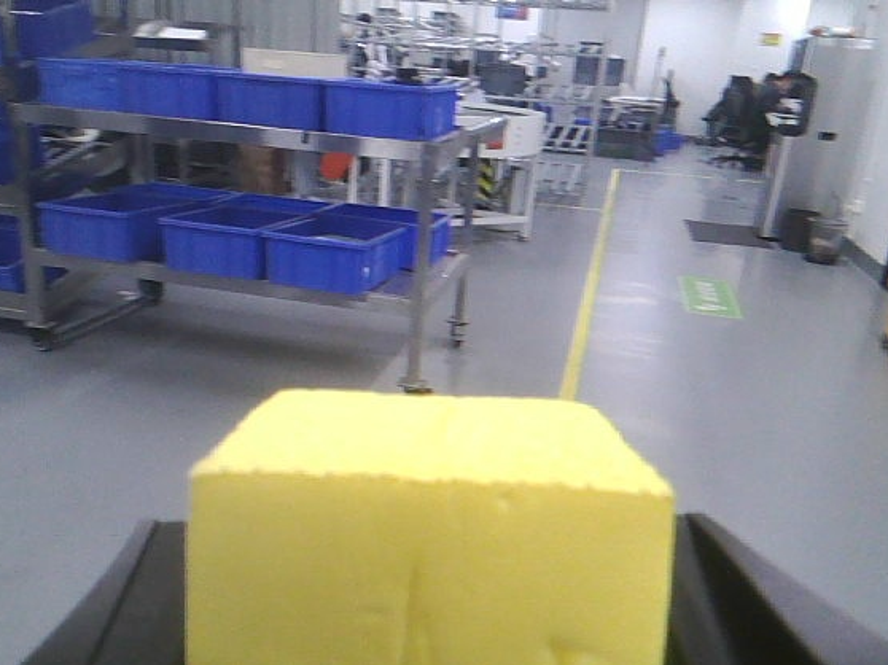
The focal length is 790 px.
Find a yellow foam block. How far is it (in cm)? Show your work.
Pixel: (430, 589)
Opposite edges: (186, 576), (670, 576)
Span in the image = 670 - 186 = 484 px
Actual span ≈ 4.9 cm
Distance = focal length × actual span / span in the image = 790 × 4.9 / 484 = 8.0 cm
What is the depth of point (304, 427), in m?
0.088
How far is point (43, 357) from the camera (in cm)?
264.6
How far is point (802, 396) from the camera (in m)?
2.742
